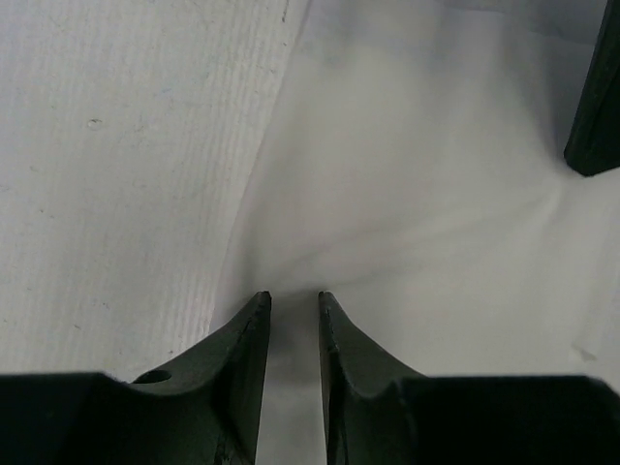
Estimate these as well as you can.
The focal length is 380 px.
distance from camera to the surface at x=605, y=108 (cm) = 11.9
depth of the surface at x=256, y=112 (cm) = 14.2
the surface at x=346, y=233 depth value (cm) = 15.1
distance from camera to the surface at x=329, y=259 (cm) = 15.1
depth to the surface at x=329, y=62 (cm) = 14.2
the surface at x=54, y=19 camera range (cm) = 13.2
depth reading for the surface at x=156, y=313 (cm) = 14.7
